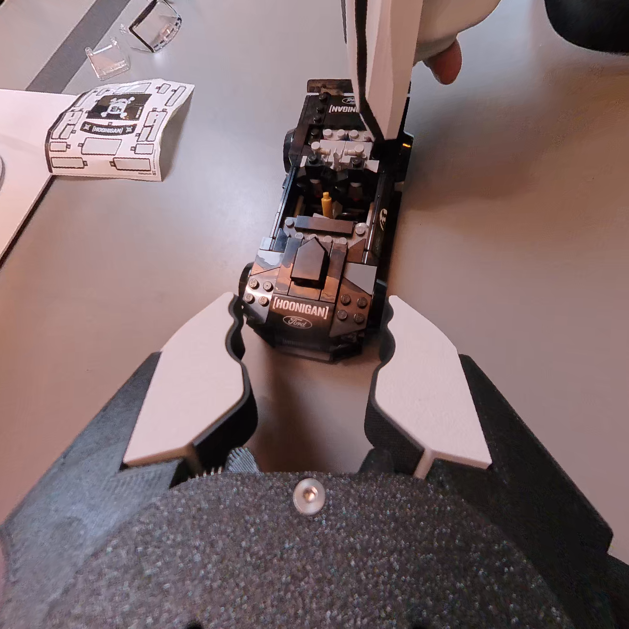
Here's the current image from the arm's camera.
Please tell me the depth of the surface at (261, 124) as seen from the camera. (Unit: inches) I'd estimate 8.2 in.
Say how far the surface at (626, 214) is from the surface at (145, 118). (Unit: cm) Roughly 33.3 cm in a straight line.
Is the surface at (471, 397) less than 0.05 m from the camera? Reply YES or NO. NO
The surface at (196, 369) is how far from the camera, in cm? It's roughly 8.1 cm from the lens.
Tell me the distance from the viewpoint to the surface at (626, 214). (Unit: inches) Its depth is about 5.8 in.
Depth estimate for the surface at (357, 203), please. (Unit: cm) 16.2 cm or so.
